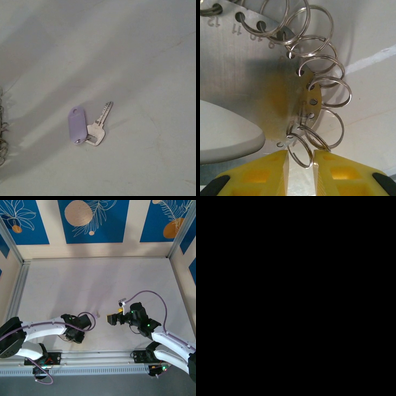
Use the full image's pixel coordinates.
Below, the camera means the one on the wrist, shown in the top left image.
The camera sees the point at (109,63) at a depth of 0.27 m.
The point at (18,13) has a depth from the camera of 0.45 m.
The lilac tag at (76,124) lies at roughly 0.24 m from the camera.
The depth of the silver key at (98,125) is 0.23 m.
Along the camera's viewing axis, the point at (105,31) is 0.31 m out.
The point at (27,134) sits 0.27 m from the camera.
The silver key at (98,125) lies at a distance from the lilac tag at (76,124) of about 0.03 m.
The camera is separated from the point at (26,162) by 0.24 m.
